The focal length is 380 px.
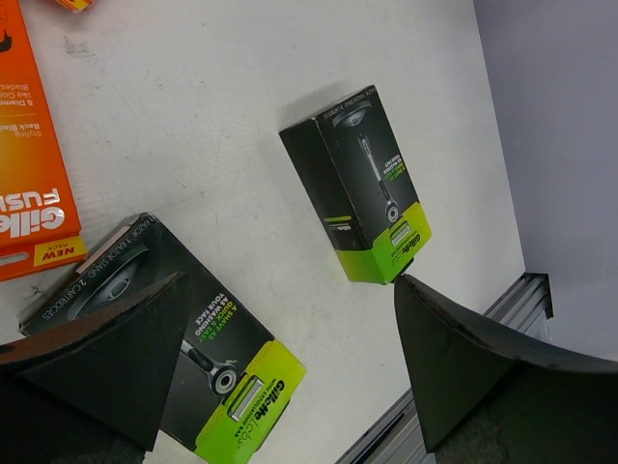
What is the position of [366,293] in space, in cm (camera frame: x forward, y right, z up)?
(44.5, 6.9, -6.7)

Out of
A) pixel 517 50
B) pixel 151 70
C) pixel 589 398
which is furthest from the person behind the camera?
pixel 517 50

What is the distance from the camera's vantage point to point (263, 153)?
36.2 cm

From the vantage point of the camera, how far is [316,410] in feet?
1.296

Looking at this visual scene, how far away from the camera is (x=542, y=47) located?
0.624 m

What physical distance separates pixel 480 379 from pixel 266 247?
0.296 metres

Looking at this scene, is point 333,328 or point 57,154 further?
point 333,328

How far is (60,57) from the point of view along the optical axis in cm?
26.1

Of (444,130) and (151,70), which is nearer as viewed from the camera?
(151,70)

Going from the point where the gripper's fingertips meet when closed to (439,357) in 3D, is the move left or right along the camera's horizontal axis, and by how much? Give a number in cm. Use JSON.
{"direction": "right", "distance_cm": 4.0}

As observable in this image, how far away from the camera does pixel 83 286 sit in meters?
0.220

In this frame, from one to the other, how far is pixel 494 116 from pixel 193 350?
0.636 meters

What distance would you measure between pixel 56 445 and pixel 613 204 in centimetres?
80.0

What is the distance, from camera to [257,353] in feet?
0.957

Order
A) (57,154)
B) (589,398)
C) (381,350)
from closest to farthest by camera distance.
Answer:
(589,398) → (57,154) → (381,350)

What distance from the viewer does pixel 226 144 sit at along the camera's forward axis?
33.9cm

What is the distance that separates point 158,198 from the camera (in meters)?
0.301

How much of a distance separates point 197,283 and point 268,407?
11.7cm

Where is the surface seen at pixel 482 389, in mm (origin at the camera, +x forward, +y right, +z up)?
(76, 35, -31)

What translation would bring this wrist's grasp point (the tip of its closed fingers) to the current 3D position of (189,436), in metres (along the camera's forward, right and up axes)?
(0.108, -0.075, -0.119)

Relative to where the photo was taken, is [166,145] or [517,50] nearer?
[166,145]

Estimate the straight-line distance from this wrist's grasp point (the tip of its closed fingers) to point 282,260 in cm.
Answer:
22.5

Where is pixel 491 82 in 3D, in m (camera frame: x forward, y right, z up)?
(0.698, 0.343, 0.285)

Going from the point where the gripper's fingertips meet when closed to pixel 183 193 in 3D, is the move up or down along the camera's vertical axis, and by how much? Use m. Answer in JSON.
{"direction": "up", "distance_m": 0.052}

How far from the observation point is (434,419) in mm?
104

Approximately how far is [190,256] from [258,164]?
0.433 feet

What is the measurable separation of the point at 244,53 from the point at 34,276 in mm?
254
